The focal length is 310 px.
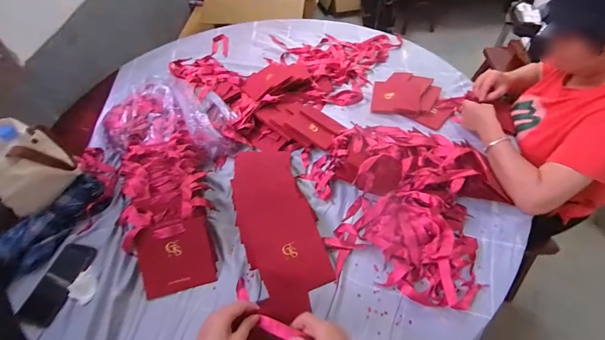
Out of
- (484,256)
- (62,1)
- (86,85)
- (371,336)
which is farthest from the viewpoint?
(86,85)

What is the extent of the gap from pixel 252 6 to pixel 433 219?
1.733 metres

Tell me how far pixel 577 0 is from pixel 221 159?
848mm

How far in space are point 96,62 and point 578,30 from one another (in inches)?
63.01

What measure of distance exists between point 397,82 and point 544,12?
42.1 centimetres

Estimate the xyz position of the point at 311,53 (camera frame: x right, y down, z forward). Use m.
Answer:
(0.033, -0.431, 1.131)

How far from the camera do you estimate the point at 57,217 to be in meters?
0.687

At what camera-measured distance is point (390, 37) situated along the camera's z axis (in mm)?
1200

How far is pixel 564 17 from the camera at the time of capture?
0.614 meters

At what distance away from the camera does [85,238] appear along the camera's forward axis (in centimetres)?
70.6

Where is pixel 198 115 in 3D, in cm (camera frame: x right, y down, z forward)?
(-27.6, -14.6, 81.2)

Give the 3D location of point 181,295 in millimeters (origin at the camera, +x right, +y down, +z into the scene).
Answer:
(-244, 254, 617)

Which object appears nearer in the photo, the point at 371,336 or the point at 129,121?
the point at 371,336

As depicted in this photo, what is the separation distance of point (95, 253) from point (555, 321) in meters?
2.550

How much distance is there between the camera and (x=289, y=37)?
4.042 feet

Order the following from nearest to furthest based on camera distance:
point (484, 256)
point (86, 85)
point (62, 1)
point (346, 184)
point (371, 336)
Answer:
point (371, 336)
point (484, 256)
point (346, 184)
point (62, 1)
point (86, 85)

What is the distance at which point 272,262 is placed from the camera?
62.4 cm

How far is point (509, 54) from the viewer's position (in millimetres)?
1654

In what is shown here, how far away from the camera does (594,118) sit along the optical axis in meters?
0.624

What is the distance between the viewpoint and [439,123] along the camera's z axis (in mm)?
884

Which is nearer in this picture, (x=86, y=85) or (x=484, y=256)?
(x=484, y=256)

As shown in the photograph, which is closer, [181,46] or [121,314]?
[121,314]

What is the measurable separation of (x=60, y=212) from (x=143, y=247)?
0.254 metres
